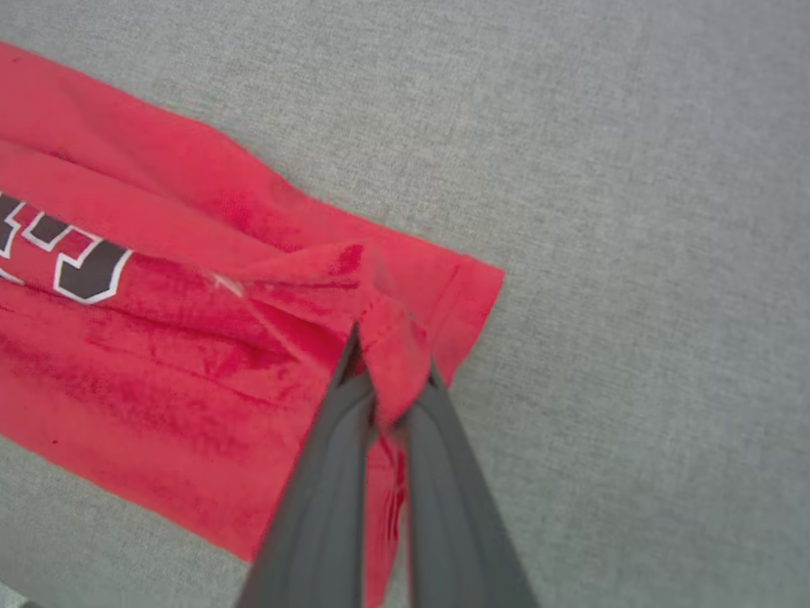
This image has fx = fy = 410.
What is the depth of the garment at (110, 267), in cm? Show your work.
Real size ≈ 15.6 cm
Edge pixels: (23, 445), (184, 118)
Size in pixels = √((184 − 23)² + (445 − 118)²) = 364 px
Depth = focal length × real size ÷ size in pixels = 410 × 15.6 ÷ 364 = 17.6 cm
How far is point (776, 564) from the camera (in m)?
0.14
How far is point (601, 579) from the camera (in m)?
0.15
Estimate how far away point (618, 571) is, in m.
0.15
